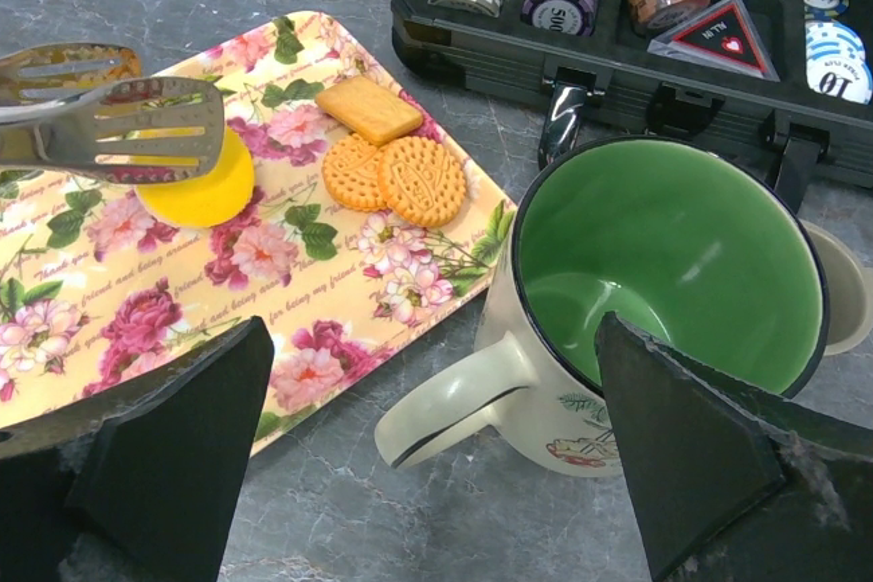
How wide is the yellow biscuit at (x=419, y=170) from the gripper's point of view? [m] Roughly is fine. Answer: 0.04 m
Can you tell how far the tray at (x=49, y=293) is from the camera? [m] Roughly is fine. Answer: 0.27 m
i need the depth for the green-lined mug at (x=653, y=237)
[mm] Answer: 242 mm
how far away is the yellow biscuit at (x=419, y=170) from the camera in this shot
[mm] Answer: 295 mm
